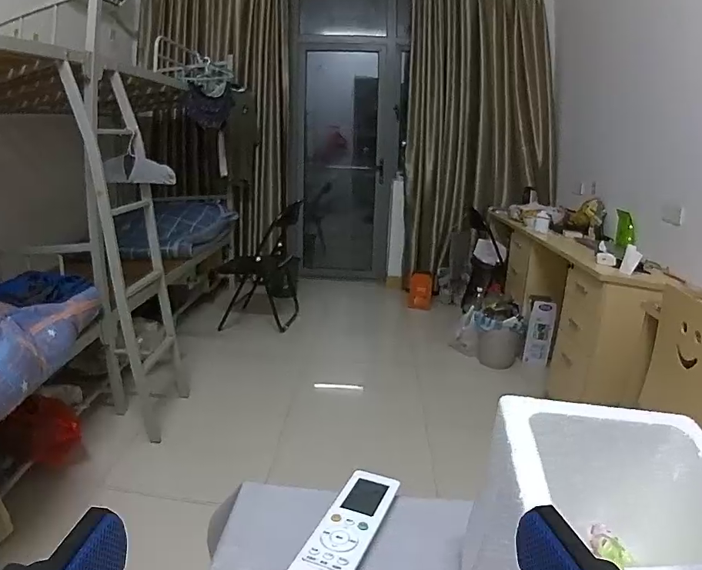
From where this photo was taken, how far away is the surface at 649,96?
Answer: around 2.06 metres
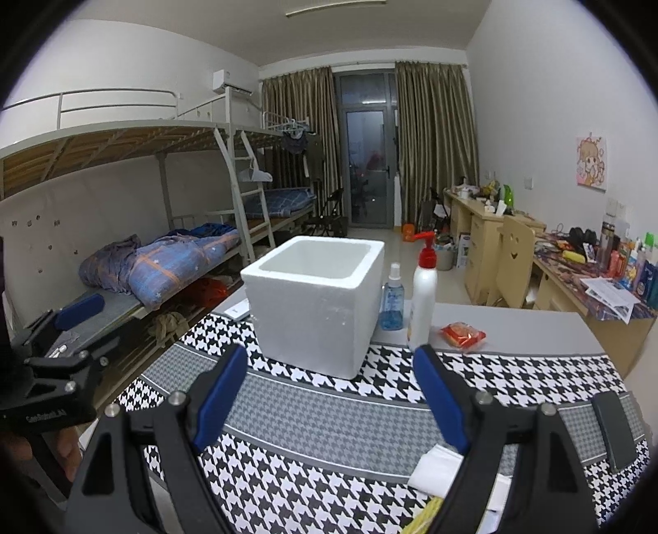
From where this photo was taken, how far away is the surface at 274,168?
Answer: around 3.82 metres
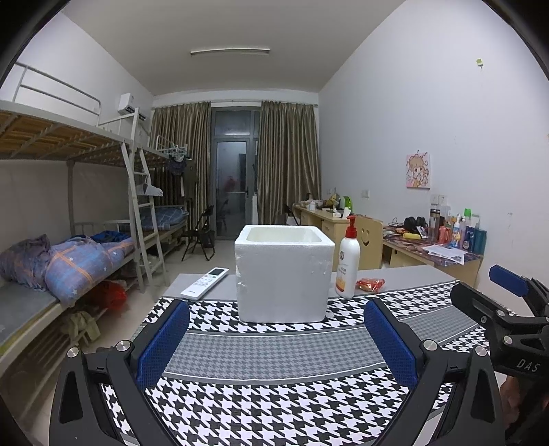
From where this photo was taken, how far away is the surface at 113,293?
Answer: around 1.34 metres
